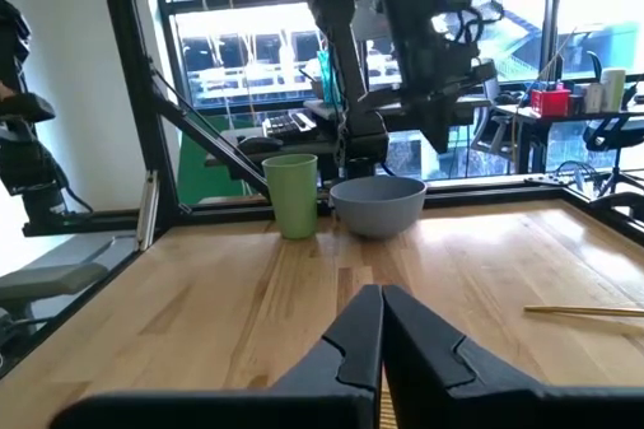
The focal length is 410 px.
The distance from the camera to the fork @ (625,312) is 40.4 centimetres.
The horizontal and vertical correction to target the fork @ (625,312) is 26.4 centimetres right and 16.2 centimetres down.
